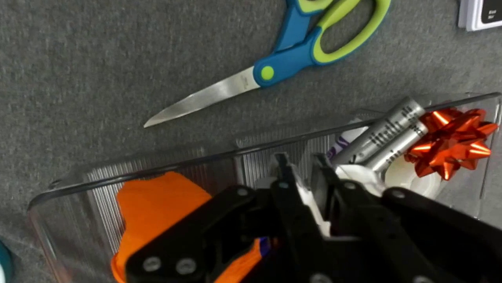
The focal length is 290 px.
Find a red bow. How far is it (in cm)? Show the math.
Position in the image: (451, 142)
Edges: (451, 108), (451, 178)
Size in the image = 178 − 108 = 70 px
Actual size ≈ 5.3 cm
Depth = focal length × actual size / size in the image = 290 × 5.3 / 70 = 22.0 cm
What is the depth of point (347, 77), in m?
0.242
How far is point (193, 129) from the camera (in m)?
0.212
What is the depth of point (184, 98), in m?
0.202
